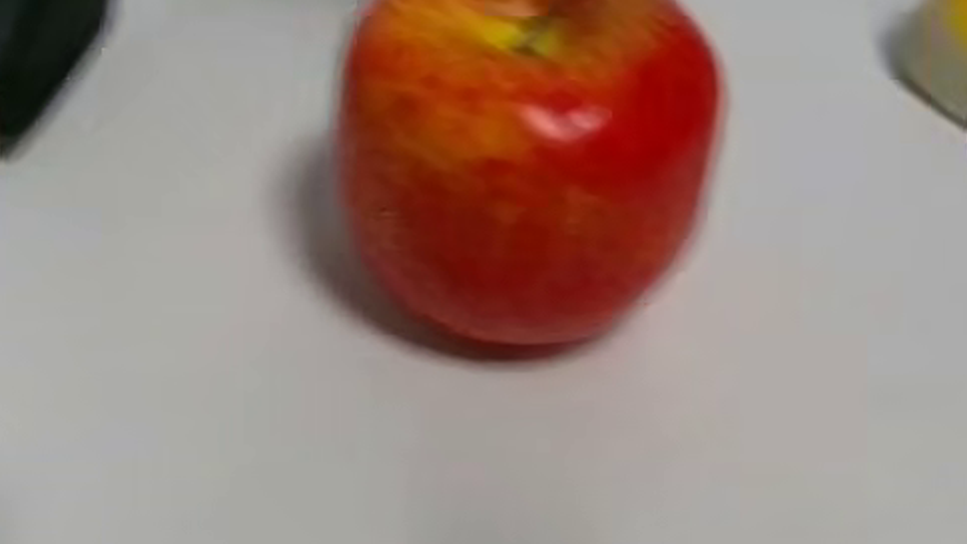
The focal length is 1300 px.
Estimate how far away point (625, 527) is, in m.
0.242
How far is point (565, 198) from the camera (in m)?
0.238
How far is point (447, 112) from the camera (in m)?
0.236
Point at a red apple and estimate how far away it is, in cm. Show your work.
Position in the image: (529, 86)
Opposite edges: (337, 120), (706, 172)
Apparent size = √((706 - 337)² + (172 - 120)²) = 373 px
Actual size ≈ 7.2 cm
Depth = focal length × actual size / apparent size = 1300 × 7.2 / 373 = 25.1 cm
